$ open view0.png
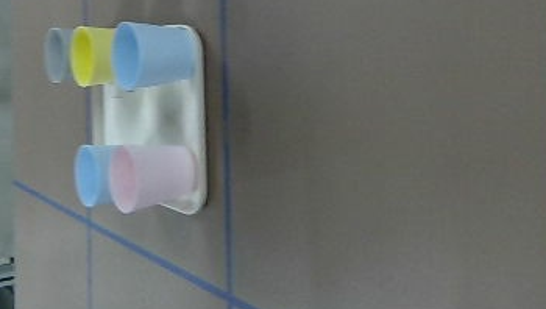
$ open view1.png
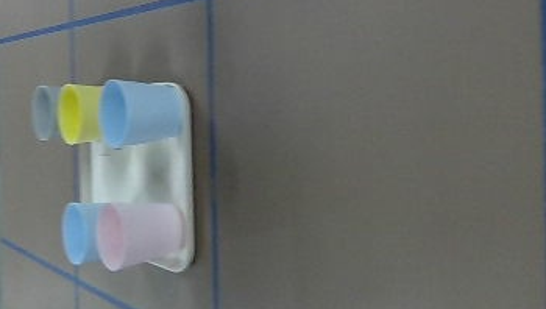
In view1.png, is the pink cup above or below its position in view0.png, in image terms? below
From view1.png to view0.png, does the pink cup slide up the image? yes
